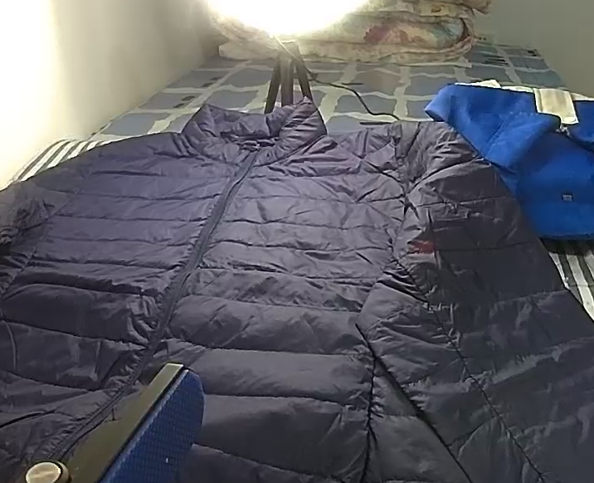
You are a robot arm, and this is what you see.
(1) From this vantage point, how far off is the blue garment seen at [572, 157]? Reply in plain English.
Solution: It's about 50.9 cm away.
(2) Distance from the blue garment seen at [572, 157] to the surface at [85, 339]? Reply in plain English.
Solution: Straight line: 54.0 cm.
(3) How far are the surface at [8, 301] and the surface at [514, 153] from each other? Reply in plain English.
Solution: It's about 56.5 cm.
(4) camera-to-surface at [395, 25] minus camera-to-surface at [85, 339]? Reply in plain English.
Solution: Roughly 79.2 cm farther from the camera.
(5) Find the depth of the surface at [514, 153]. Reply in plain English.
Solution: 52.0 cm from the camera.
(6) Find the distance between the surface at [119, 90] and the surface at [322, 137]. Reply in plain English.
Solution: About 69.7 cm apart.
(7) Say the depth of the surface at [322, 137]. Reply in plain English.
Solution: Maybe 72.9 cm.
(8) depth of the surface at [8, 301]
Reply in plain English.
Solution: 46.6 cm.
